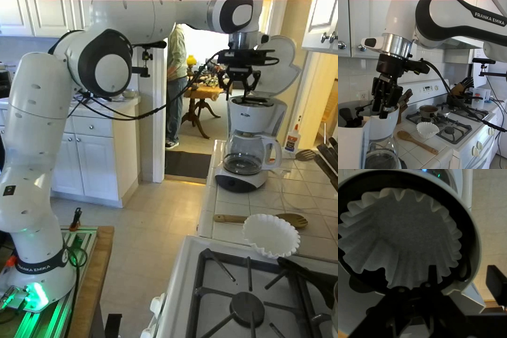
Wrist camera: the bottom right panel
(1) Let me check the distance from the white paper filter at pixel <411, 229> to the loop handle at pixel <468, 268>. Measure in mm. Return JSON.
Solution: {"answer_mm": 90}
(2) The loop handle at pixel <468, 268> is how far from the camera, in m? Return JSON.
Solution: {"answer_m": 0.162}
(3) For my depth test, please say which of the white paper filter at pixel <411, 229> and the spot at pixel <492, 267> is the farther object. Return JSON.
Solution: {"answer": "white paper filter at pixel <411, 229>"}
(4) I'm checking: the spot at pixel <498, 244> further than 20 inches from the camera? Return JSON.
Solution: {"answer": true}
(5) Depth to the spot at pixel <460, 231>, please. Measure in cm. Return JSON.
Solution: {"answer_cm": 15.2}
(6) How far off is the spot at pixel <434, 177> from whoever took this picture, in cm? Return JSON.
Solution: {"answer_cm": 12.5}
